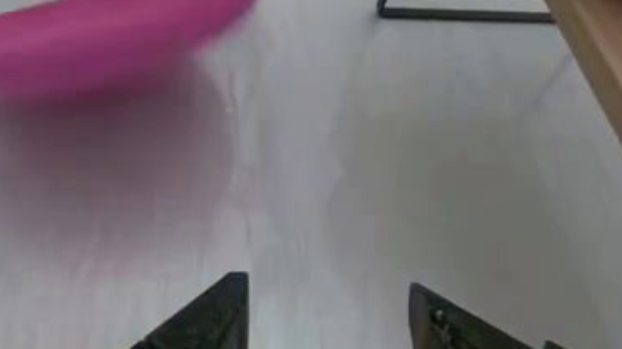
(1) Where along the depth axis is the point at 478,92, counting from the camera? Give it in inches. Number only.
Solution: 15.9
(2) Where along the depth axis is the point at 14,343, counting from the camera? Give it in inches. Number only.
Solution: 9.8
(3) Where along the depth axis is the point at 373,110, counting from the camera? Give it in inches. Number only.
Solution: 14.7
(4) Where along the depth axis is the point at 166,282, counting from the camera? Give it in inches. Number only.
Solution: 11.1
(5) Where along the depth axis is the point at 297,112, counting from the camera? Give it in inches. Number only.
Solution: 14.2
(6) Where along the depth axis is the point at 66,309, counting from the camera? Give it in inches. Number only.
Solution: 10.3
